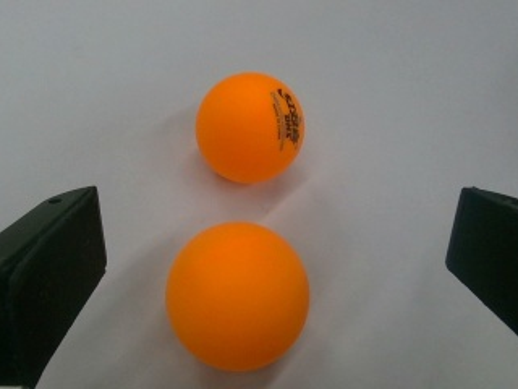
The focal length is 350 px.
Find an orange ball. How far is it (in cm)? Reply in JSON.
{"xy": [237, 282], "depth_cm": 8.7}
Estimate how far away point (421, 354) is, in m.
0.118
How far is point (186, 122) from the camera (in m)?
0.155
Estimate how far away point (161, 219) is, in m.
0.130
